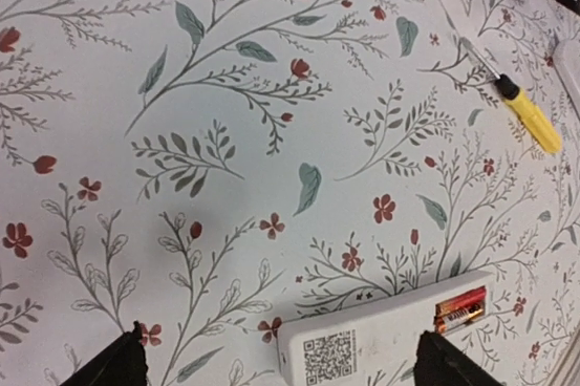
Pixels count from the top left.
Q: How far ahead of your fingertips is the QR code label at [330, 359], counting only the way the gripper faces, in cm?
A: roughly 4.3 centimeters
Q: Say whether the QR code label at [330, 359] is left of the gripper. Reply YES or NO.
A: NO
